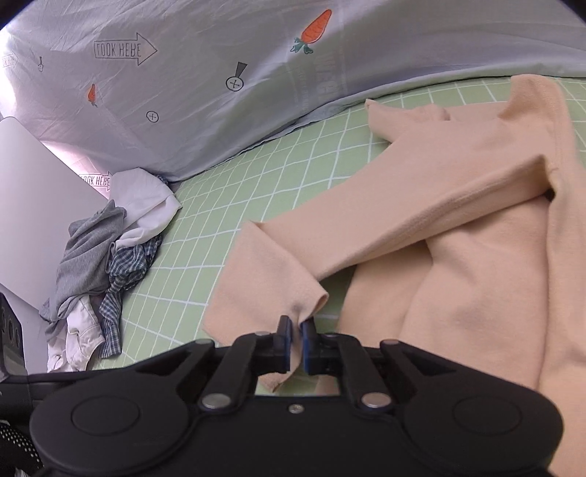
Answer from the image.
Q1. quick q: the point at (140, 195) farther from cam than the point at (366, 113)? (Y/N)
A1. Y

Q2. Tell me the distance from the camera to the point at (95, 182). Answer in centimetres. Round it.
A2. 62 cm

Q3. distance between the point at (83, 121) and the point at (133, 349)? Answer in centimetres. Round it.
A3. 56 cm

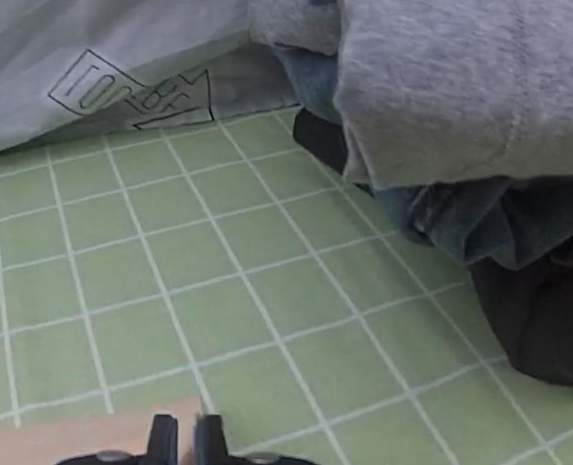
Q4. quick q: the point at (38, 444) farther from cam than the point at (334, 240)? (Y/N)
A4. N

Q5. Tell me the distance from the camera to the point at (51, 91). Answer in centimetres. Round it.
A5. 36 cm

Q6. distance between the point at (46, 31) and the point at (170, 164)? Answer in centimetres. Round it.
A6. 11 cm

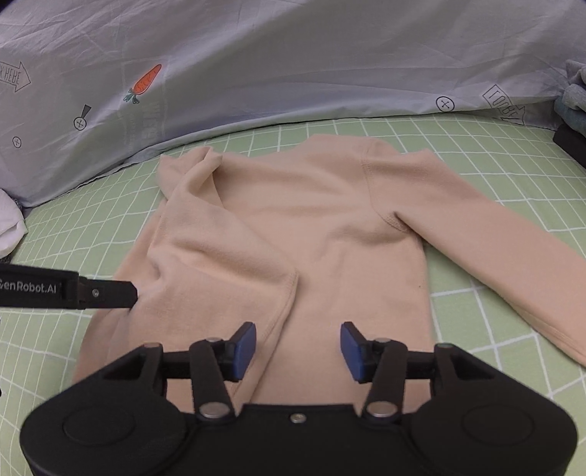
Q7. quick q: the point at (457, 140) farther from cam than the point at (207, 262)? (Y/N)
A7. Y

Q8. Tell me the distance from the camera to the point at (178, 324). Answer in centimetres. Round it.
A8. 15 cm

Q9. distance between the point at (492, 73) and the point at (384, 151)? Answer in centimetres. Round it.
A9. 27 cm

